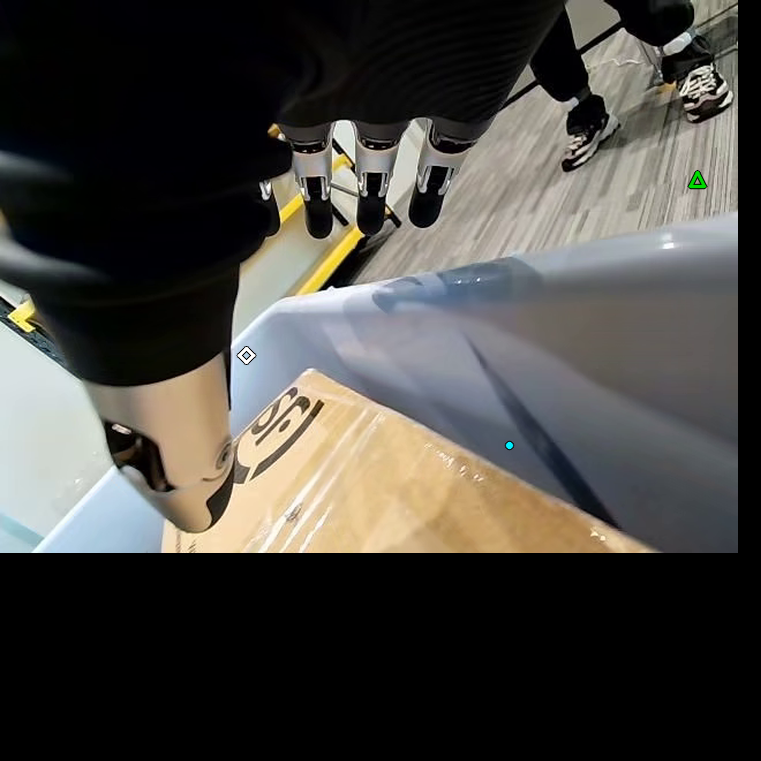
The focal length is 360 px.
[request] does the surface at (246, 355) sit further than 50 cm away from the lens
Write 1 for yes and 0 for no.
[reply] 0
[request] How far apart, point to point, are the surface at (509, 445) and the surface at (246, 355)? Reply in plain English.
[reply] The actual distance between the surface at (509, 445) and the surface at (246, 355) is close to 19.6 cm.
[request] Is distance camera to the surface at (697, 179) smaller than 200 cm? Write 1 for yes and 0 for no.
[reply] 1
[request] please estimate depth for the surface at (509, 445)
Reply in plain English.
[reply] The picture puts the surface at (509, 445) at a depth of 17.3 cm.
